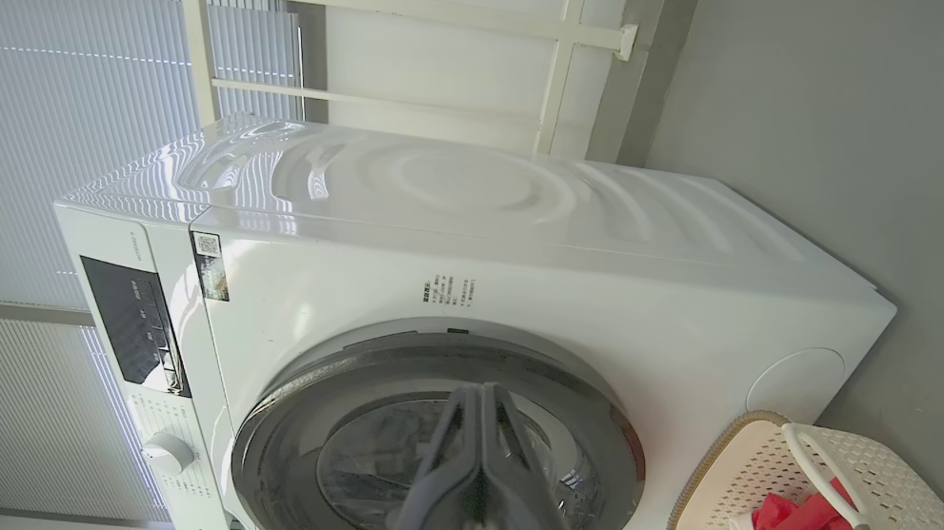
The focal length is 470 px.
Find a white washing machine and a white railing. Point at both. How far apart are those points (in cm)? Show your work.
White washing machine: pixel (332, 269), depth ~ 41.4 cm
White railing: pixel (573, 34), depth ~ 97.1 cm
Gap across the image ~ 65.7 cm
Depth gap = 97.1 - 41.4 = 55.7 cm
Distance = sqrt(gap across the image**2 + depth gap**2) = sqrt(65.7**2 + 55.7**2) = 86.1 cm
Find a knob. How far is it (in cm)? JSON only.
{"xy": [167, 453], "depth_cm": 52.2}
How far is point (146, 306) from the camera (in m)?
0.439
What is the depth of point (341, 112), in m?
1.122
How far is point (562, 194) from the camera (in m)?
0.566
